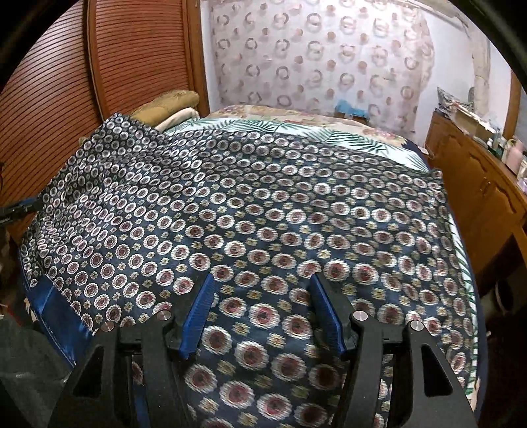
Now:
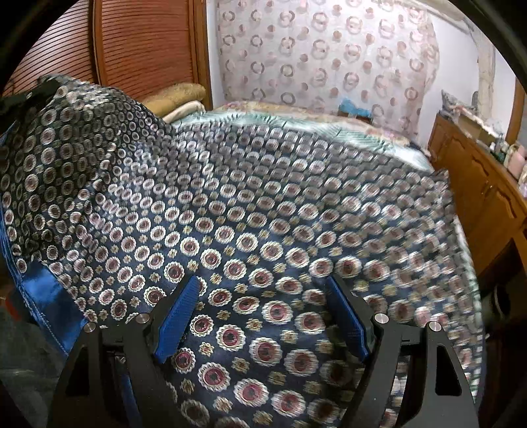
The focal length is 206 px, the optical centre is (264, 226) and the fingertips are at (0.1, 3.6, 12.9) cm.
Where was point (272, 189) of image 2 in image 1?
[261, 196]
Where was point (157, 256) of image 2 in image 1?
[151, 264]
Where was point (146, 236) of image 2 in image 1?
[139, 244]
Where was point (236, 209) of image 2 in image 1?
[226, 217]
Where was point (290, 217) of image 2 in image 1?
[278, 223]
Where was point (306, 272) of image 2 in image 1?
[293, 273]
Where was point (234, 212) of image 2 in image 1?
[223, 220]
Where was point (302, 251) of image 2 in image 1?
[289, 255]
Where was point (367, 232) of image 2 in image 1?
[356, 236]
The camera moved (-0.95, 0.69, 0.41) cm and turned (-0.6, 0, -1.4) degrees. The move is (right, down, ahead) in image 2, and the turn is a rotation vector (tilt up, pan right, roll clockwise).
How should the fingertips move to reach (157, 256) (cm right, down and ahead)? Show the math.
Match in image 1: (151, 264)
Lens distortion: too large to triangulate
Depth by eye ≈ 15.1 cm
Right of the camera ≈ -8.8 cm
Down from the camera ≈ 2.5 cm
Offset = (right, down, depth) - fingertips = (-8.8, 2.5, 15.1) - (0.1, 3.6, 12.9) = (-8.9, -1.1, 2.2) cm
Would closing now pinch that exact spot? no
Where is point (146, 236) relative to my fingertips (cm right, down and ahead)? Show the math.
Match in image 1: (139, 244)
Lens distortion: too large to triangulate
Depth by eye ≈ 16.4 cm
Right of the camera ≈ -10.8 cm
Down from the camera ≈ 1.0 cm
Offset = (right, down, depth) - fingertips = (-10.8, 1.0, 16.4) - (0.1, 3.6, 12.9) = (-10.9, -2.6, 3.5) cm
Would closing now pinch that exact spot? no
